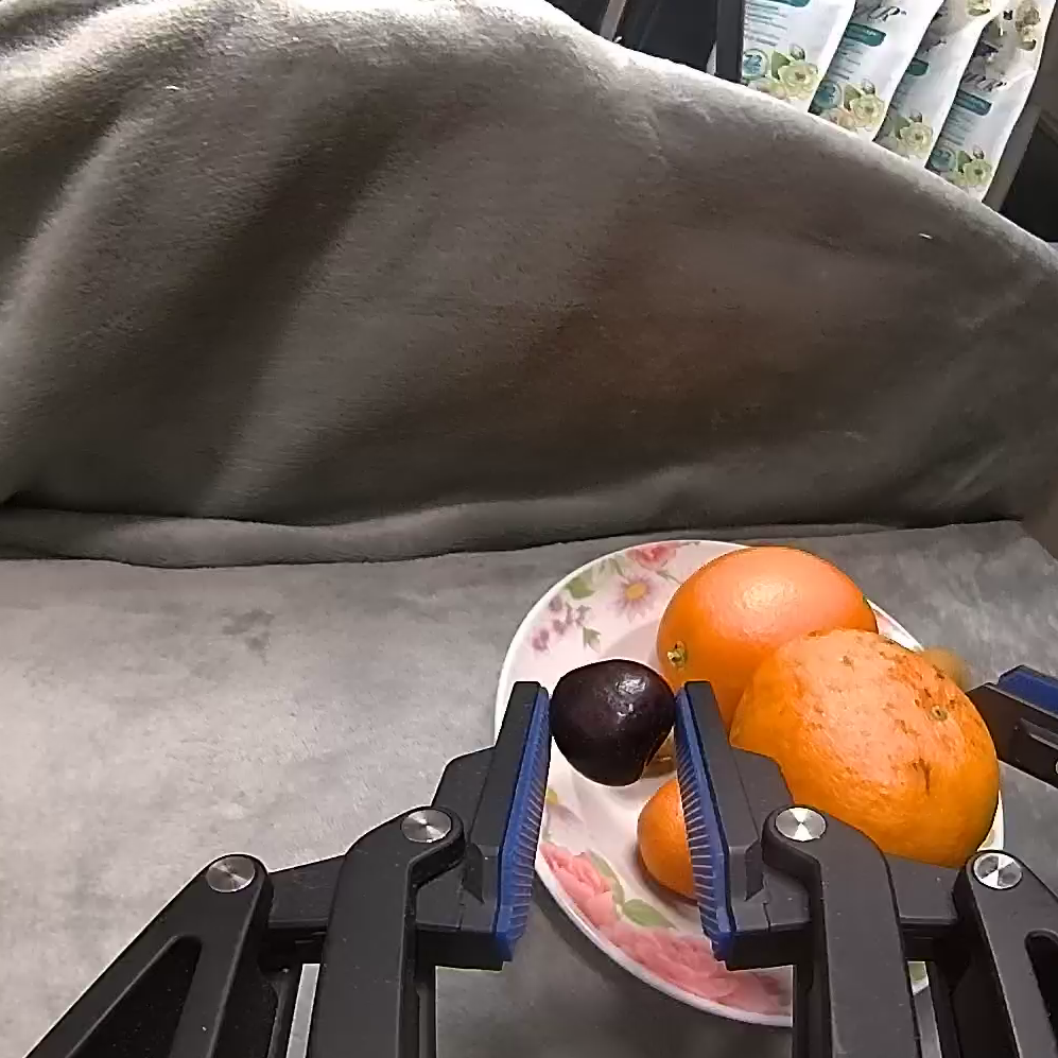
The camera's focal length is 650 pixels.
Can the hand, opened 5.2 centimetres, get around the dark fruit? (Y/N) Y
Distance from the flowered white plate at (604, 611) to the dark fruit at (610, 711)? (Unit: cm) 11.5
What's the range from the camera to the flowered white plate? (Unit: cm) 22.5
